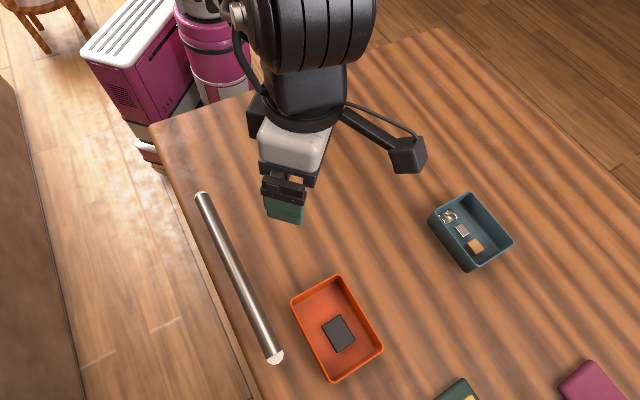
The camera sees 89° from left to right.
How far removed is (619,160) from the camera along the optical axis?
6.272 ft

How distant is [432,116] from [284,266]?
0.520 metres

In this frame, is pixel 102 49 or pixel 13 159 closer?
pixel 102 49

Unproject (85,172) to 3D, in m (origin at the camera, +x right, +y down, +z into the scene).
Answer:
(-1.159, -0.136, 1.611)

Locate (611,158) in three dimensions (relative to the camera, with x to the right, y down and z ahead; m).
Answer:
(1.712, -0.244, 1.914)

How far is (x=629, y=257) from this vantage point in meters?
0.669

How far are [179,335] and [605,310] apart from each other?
4.403 ft

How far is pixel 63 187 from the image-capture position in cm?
156.5

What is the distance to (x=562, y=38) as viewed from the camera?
2426mm

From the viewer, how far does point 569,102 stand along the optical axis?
2.109 metres

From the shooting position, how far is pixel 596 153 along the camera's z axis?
1.923m

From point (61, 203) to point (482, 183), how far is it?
176.6 cm

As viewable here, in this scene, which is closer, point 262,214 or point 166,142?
point 262,214

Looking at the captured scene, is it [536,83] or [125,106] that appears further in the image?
[536,83]

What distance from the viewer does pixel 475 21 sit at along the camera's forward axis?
2442 millimetres

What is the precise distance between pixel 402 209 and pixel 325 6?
0.544m

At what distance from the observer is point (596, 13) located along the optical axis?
103.03 inches

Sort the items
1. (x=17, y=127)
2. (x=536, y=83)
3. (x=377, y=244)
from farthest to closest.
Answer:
(x=536, y=83) > (x=17, y=127) > (x=377, y=244)

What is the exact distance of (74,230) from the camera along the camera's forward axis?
57.95 inches

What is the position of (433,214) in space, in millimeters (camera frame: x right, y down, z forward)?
(220, 28, 632)

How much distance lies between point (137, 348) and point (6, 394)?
0.426m

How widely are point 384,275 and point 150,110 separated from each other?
1.060 metres

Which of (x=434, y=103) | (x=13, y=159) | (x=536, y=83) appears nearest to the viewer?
(x=434, y=103)
